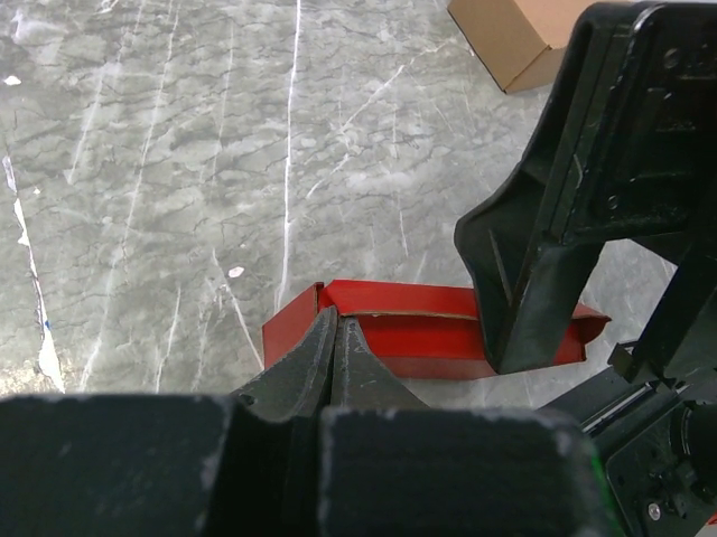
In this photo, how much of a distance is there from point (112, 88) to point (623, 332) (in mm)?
381

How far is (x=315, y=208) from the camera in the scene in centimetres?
25.9

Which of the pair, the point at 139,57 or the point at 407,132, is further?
the point at 407,132

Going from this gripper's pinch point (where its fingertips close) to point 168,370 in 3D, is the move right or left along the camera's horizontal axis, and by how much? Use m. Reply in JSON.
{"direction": "left", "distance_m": 0.080}

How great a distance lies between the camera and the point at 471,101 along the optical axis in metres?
0.35

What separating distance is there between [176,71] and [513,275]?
0.22 metres

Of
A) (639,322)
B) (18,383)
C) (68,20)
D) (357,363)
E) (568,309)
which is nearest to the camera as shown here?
(357,363)

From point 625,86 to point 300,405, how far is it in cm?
8.5

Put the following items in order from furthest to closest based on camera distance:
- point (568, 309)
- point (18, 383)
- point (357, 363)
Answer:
point (18, 383) → point (568, 309) → point (357, 363)

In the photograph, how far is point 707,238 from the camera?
0.10 m

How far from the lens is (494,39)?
0.36 meters

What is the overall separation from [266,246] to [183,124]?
3.27 inches

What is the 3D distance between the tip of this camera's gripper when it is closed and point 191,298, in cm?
9.9

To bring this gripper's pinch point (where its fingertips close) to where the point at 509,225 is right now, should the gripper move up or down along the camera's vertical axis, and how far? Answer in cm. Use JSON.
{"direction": "up", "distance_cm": 3.3}

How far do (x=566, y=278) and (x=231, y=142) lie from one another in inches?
7.88

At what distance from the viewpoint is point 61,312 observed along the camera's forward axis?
18.9cm

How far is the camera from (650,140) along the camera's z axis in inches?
3.62

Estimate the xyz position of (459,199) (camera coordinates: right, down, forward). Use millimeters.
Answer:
(73, -51, 311)

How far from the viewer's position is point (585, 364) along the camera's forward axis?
1.009 ft

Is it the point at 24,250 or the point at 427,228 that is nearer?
the point at 24,250

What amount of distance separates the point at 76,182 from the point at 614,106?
0.733ft

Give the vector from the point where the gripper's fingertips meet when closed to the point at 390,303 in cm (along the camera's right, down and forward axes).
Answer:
(1.8, -0.6, 0.5)

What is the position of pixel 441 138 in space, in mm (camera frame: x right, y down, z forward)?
(63, -99, 324)

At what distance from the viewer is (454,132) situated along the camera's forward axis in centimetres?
33.3

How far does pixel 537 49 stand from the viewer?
33.6 centimetres

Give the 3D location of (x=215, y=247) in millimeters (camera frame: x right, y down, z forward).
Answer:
(-73, -12, 227)

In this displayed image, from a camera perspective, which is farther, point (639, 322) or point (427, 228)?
point (639, 322)
